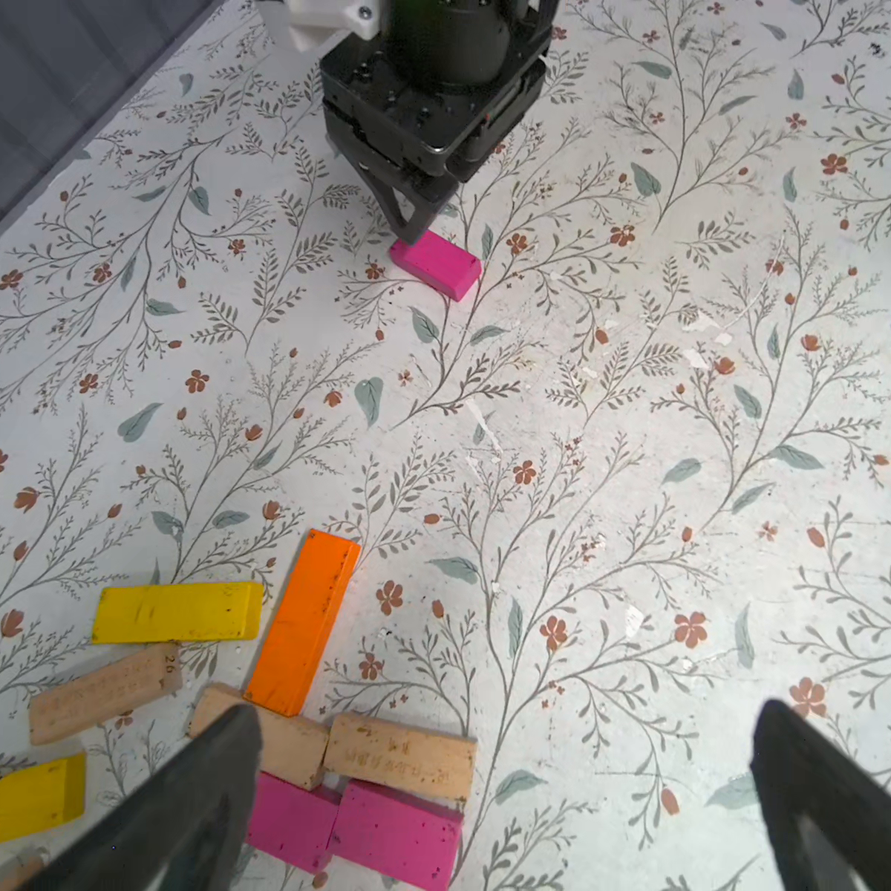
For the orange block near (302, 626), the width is 3 centimeters.
